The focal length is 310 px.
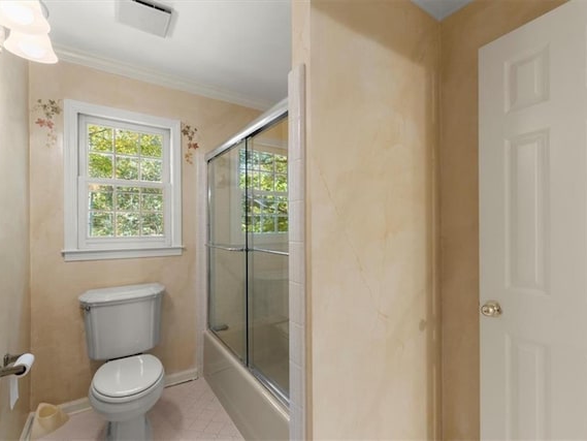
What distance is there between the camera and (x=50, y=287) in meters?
1.91

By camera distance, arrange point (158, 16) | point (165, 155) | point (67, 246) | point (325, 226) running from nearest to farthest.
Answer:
point (325, 226) < point (158, 16) < point (67, 246) < point (165, 155)

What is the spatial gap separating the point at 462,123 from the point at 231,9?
1.26 m

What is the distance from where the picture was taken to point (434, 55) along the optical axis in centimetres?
140

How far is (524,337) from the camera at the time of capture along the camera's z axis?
1088 mm

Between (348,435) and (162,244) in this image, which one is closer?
(348,435)

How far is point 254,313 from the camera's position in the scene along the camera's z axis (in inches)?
77.5

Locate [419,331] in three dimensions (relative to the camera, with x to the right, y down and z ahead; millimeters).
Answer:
(556, 487, 1326)

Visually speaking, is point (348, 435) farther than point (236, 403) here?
No

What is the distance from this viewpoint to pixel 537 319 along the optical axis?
105 centimetres

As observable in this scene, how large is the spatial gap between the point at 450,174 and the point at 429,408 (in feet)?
3.51

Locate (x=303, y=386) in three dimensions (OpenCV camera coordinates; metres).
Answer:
(0.04, 0.56, 1.02)

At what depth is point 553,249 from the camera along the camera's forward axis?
39.8 inches

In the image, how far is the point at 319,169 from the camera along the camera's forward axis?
1.02 metres

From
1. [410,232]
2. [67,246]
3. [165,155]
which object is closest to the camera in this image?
[410,232]

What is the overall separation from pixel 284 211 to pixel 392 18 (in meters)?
1.01

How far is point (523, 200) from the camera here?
1.09 metres

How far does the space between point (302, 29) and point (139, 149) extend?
65.2 inches

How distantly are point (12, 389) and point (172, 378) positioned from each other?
4.08 ft

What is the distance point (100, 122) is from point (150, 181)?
0.48 metres

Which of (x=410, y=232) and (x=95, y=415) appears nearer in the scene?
(x=410, y=232)

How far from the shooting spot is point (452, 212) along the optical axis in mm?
1364

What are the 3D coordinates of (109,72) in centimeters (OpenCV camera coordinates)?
(-122, -98, 207)
